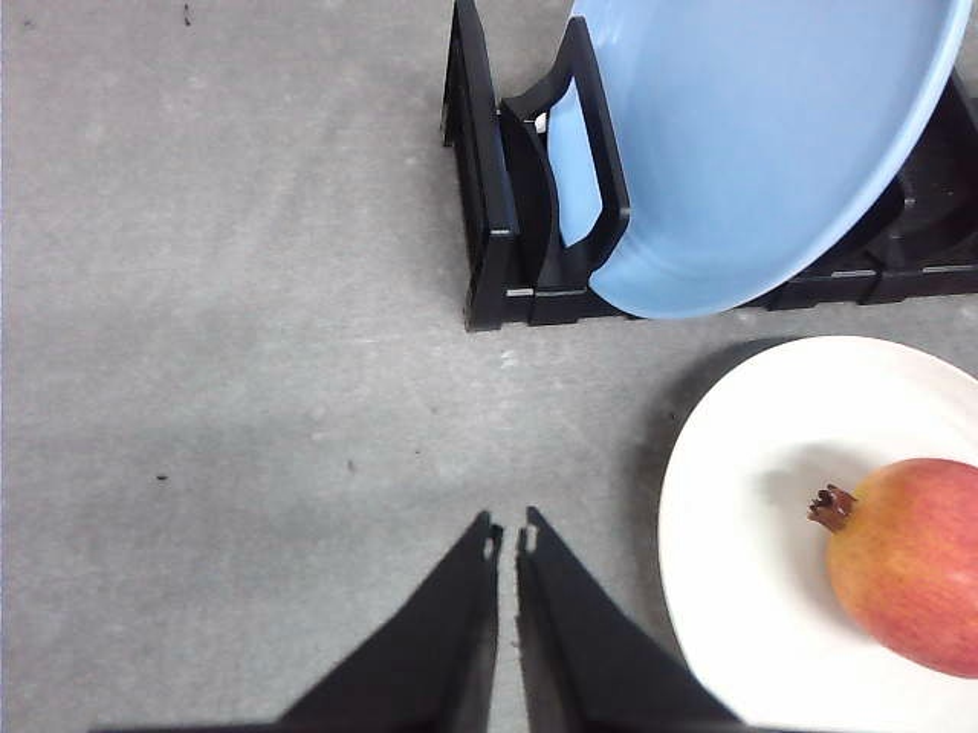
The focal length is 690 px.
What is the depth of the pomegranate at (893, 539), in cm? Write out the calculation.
Physical size ≈ 6.7 cm
Endpoints: (893, 464), (893, 649)
Size in pixels = 649 - 464 = 185 px
Distance from the camera = focal length · physical size / size in pixels = 690 · 6.7 / 185 = 25.0 cm
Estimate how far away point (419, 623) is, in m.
0.09
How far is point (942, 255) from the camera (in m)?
0.33
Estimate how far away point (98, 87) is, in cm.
34.9
